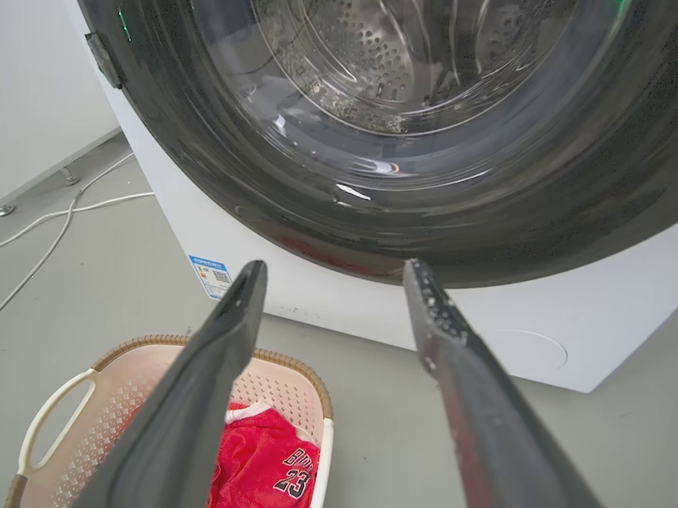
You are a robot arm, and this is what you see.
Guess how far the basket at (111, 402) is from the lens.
Approx. 0.425 m
